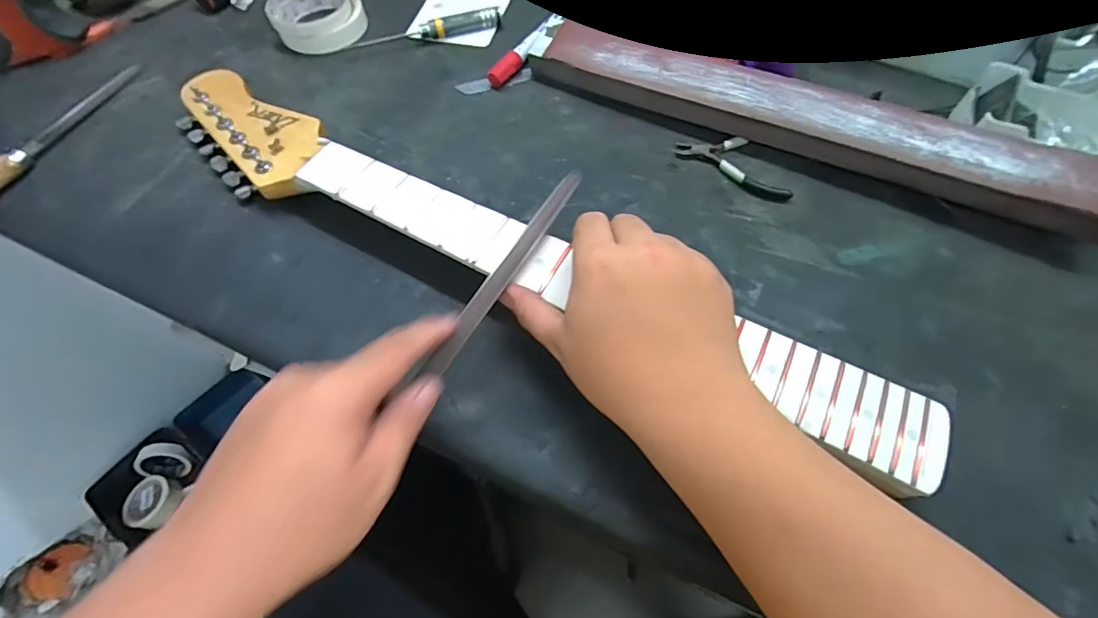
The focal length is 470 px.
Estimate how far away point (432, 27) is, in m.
0.491
